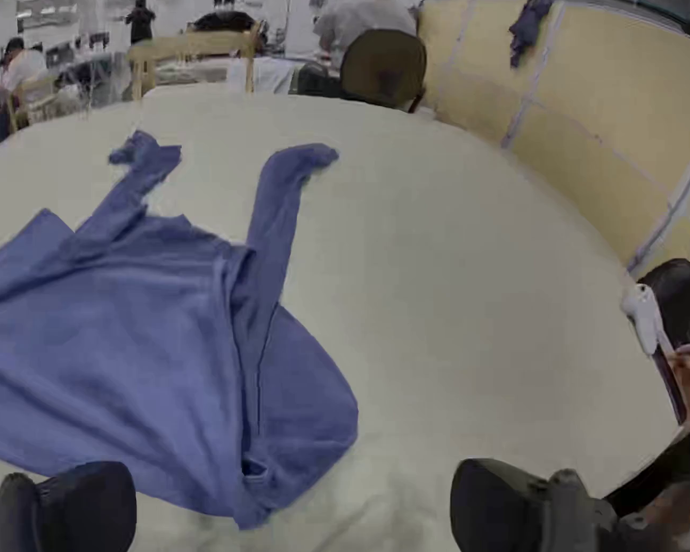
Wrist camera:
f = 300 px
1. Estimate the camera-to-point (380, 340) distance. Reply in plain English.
The distance between the lens and point (380, 340) is 0.251 m.
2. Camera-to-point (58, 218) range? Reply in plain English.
The camera is separated from point (58, 218) by 0.287 m.
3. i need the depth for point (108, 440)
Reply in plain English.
The distance from the camera to point (108, 440) is 0.138 m.
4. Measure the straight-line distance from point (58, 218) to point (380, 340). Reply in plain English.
distance from point (58, 218) to point (380, 340) is roughly 0.446 m
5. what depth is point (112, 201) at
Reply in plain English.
Relative to the camera, point (112, 201) sits at a depth of 0.323 m.
